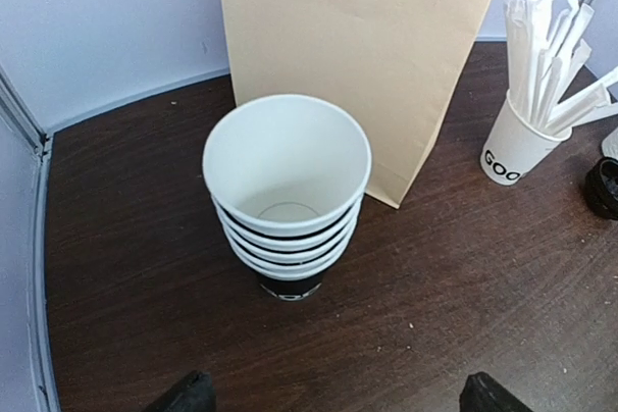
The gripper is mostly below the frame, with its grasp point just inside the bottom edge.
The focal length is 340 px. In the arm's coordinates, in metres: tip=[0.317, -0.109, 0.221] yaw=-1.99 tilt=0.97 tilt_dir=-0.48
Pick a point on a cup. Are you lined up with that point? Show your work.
Cup: at (515, 146)
Spot straight below the gripper: (318, 400)
Offset right in the image ≈ 0.213 m
Offset up in the image ≈ 0.246 m
Image right, in the arm's axes = (cos(yaw), sin(yaw)) = (cos(-1.99), sin(-1.99)) = (-0.407, -0.913)
Image up, in the arm's axes = (-sin(yaw), cos(yaw)) = (0.913, -0.407)
Move = offset right × image right + offset up × image up = 0.213 × (-0.407, -0.913) + 0.246 × (0.913, -0.407) = (0.138, -0.295) m
Goal = tip + move = (0.317, -0.109) + (0.138, -0.295) = (0.455, -0.404) m
Distance to move = √(0.138² + (-0.295)²) = 0.326 m
Lined up (within 0.02 m)? 0.326 ≥ 0.02, so no
